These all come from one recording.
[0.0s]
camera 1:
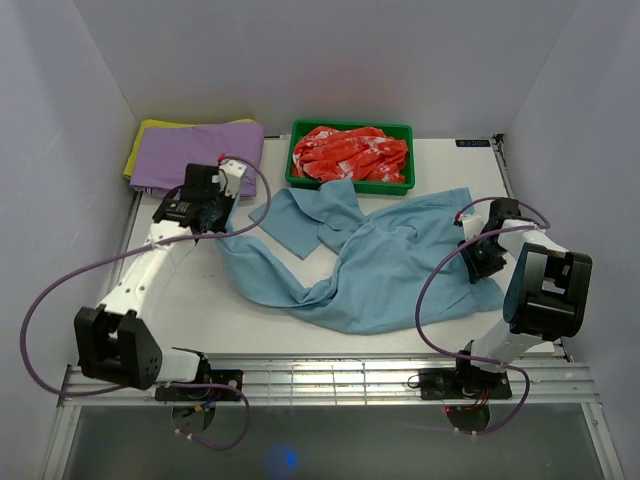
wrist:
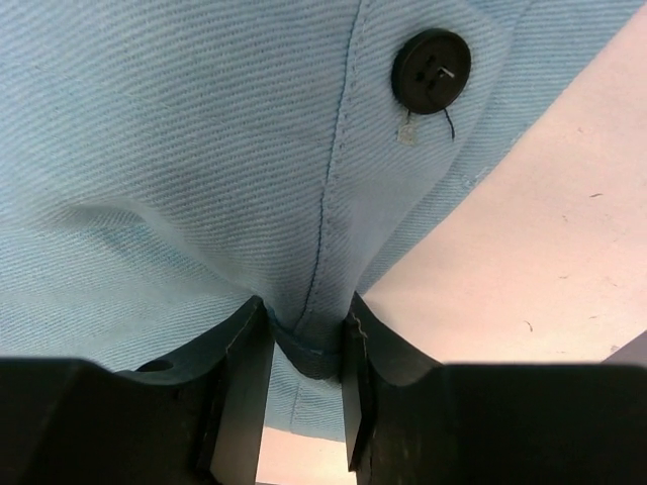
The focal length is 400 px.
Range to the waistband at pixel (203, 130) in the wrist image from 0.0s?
~92 mm
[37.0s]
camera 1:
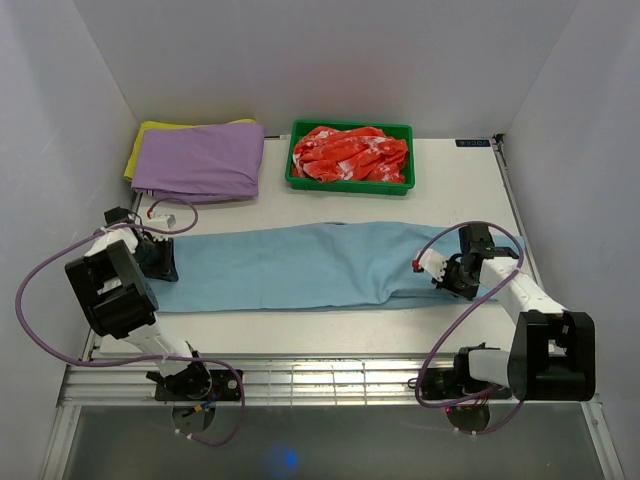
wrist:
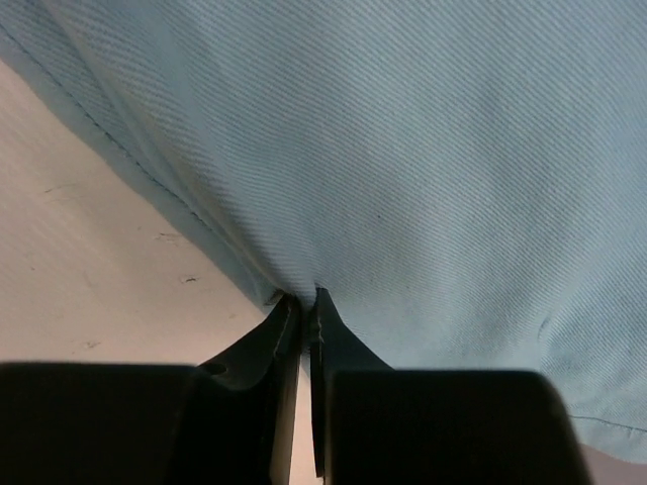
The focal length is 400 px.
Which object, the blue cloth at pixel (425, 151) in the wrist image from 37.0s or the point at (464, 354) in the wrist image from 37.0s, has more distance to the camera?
the point at (464, 354) in the wrist image from 37.0s
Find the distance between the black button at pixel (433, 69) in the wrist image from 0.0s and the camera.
~90 mm
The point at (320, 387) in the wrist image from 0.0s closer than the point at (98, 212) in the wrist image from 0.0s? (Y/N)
N
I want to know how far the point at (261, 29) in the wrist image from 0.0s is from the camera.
~81 mm
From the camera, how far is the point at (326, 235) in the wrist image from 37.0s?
~143 mm
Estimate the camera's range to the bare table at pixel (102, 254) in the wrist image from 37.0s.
~138 mm
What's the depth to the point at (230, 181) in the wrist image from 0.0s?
~99 mm
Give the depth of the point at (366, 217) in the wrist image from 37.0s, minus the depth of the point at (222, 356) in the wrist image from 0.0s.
60 mm
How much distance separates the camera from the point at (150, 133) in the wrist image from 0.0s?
~92 mm
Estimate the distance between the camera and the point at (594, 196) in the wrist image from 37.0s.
~139 mm
